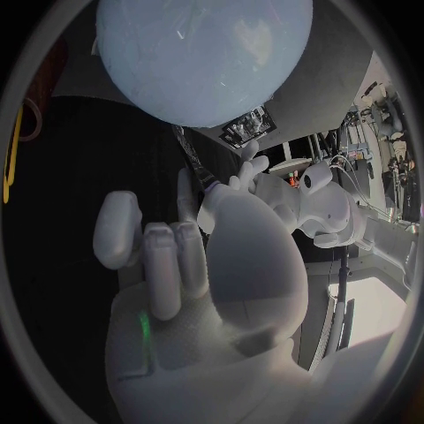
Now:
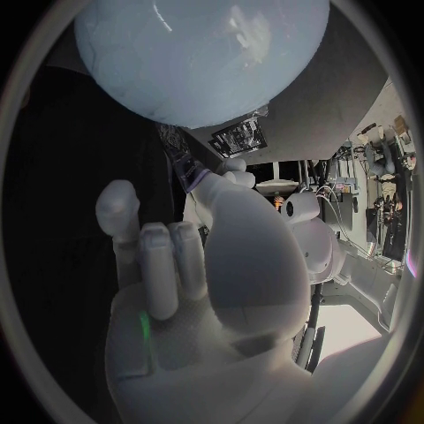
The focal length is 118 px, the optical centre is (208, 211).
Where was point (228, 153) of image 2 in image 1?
[239, 143]
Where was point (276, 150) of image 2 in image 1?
[285, 130]
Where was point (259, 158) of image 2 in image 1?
[269, 142]
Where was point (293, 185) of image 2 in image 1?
[307, 163]
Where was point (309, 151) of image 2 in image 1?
[317, 124]
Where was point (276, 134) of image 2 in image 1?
[283, 114]
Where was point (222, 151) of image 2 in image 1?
[233, 142]
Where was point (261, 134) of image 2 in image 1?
[269, 117]
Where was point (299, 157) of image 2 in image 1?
[309, 132]
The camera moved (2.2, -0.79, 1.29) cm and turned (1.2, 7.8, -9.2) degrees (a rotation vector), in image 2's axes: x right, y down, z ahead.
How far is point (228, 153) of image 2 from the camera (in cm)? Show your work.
Same point in image 1: (239, 143)
Lens distortion: too large to triangulate
Depth ≈ 49.0 cm
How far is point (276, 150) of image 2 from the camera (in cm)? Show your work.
Same point in image 1: (285, 130)
Lens distortion: too large to triangulate
Depth ≈ 46.7 cm
